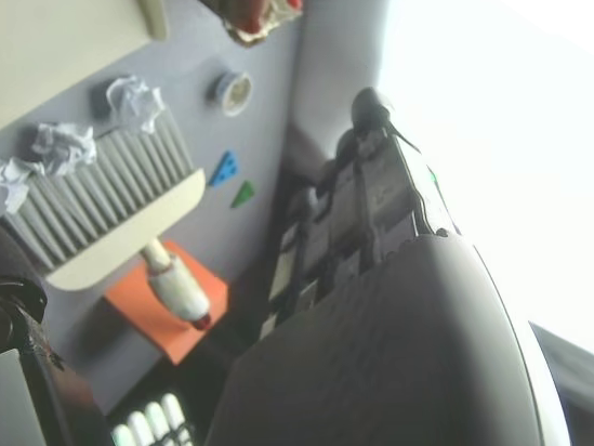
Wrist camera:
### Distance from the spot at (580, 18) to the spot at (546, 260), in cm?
33.7

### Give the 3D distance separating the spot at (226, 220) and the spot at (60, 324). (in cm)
25.4

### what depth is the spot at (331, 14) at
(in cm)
39.8

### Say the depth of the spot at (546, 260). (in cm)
50.5

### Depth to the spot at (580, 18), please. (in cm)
28.8

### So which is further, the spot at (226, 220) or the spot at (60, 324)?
spot at (226, 220)

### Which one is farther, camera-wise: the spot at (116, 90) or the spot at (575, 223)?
spot at (575, 223)

